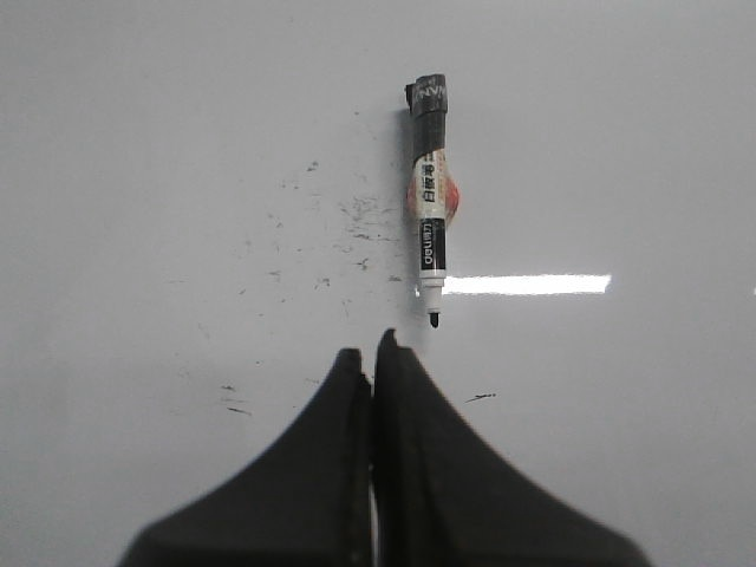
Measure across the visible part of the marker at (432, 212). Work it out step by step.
Physical size ≈ 13.5 cm
Opposite edges: (430, 76), (435, 326)
Size in pixels = √((435 − 430)² + (326 − 76)²) = 250 px
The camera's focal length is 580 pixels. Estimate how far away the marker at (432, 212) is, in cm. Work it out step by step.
Distance from the camera = focal length × physical size ÷ size in pixels = 580 × 13.5 ÷ 250 = 31.3 cm
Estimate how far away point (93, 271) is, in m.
0.334
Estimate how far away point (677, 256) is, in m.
0.336
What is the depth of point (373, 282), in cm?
33.5
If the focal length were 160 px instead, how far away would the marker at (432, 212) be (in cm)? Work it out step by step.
Distance from the camera = focal length × physical size ÷ size in pixels = 160 × 13.5 ÷ 250 = 8.6 cm
